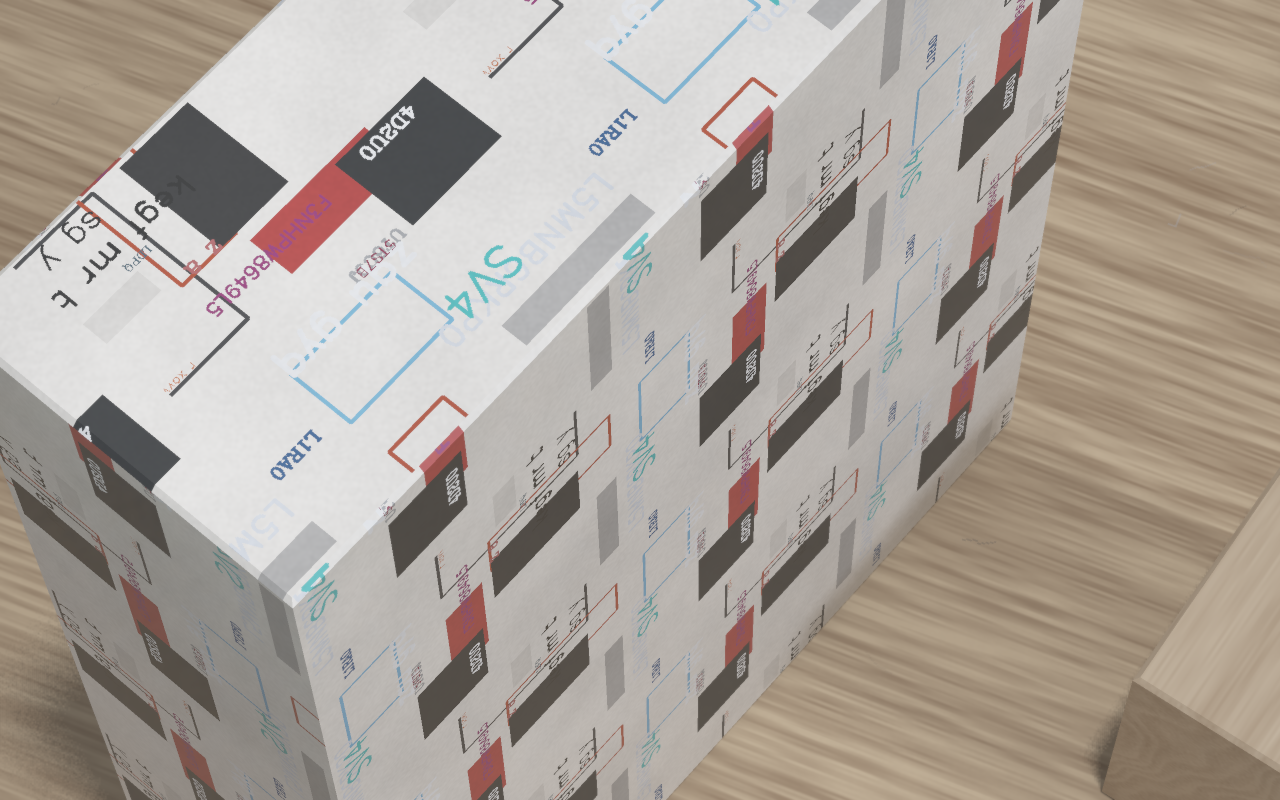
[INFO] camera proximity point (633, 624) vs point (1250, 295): point (633, 624)
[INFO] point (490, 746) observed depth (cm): 58.8
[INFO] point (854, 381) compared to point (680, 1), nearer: point (680, 1)
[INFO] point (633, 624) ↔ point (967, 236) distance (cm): 8.0
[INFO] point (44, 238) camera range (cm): 50.3
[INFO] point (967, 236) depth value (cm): 62.4
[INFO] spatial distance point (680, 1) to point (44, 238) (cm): 8.6
